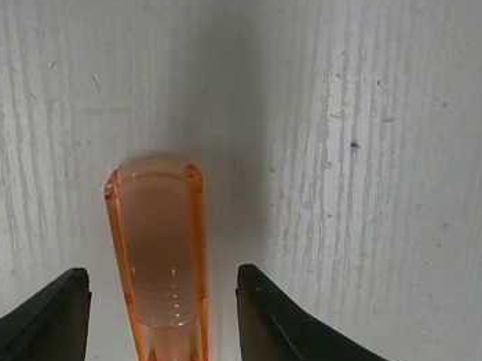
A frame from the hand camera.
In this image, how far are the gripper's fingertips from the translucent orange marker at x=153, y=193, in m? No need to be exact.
about 0.02 metres
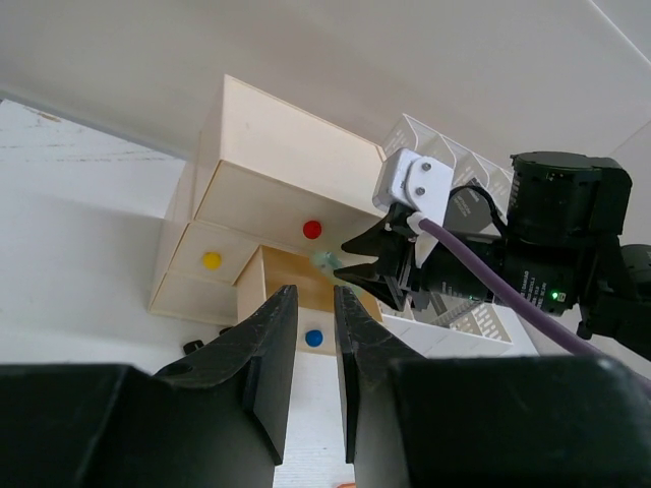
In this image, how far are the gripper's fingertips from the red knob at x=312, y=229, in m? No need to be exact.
about 0.26 metres
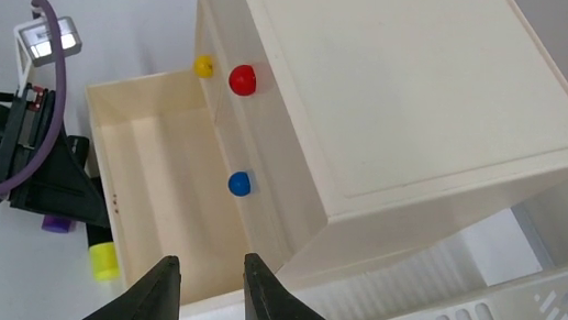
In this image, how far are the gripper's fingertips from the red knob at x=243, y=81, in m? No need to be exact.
about 0.15 metres
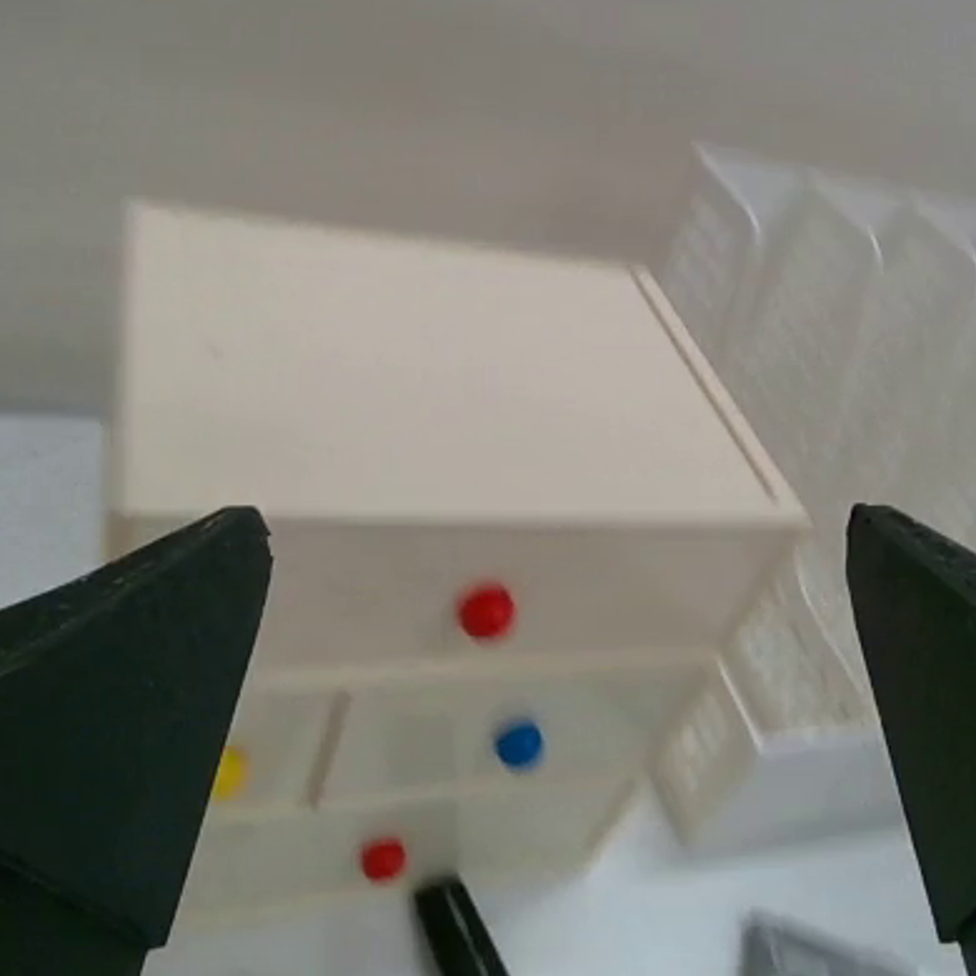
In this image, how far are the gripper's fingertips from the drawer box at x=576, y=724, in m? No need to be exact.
about 0.26 metres
